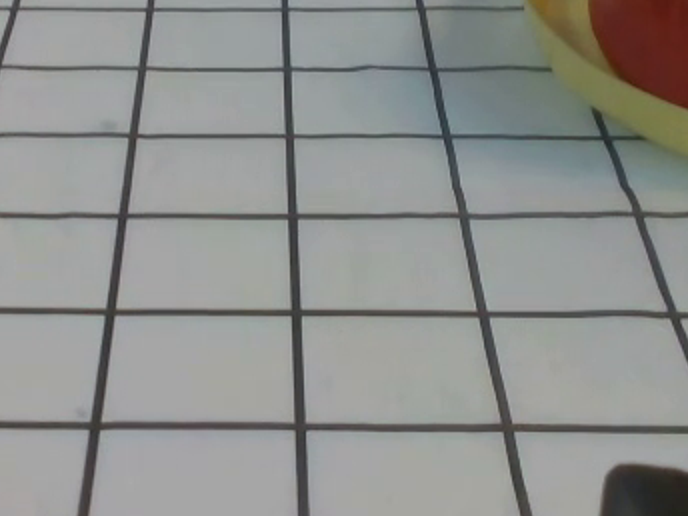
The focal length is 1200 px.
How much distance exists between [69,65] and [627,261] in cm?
19.1

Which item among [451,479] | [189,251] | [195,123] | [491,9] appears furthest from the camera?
[491,9]

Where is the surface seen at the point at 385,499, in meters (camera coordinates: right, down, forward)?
(0.009, 0.054, 0.270)

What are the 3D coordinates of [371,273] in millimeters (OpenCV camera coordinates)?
(7, 4, 327)

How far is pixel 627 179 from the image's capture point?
36.1 cm

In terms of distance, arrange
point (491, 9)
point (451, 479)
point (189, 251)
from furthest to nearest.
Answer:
1. point (491, 9)
2. point (189, 251)
3. point (451, 479)

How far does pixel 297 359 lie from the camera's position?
0.302 m

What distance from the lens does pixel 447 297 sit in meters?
0.321

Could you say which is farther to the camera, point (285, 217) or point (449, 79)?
point (449, 79)

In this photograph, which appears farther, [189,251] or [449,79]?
[449,79]

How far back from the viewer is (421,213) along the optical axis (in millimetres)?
347

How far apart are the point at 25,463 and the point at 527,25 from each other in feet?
0.790

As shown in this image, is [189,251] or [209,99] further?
[209,99]

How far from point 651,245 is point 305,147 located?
10.4 cm

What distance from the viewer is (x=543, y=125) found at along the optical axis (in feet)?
1.252

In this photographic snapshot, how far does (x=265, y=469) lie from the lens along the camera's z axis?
27.4 cm

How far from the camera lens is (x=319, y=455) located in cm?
27.9

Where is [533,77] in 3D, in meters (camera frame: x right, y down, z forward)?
(0.061, -0.058, 0.402)

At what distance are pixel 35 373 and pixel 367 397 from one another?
8.2 cm

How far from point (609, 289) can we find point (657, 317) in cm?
1.4

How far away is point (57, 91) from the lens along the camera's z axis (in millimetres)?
388

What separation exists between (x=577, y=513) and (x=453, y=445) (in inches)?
1.23

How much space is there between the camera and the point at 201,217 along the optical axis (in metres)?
0.343
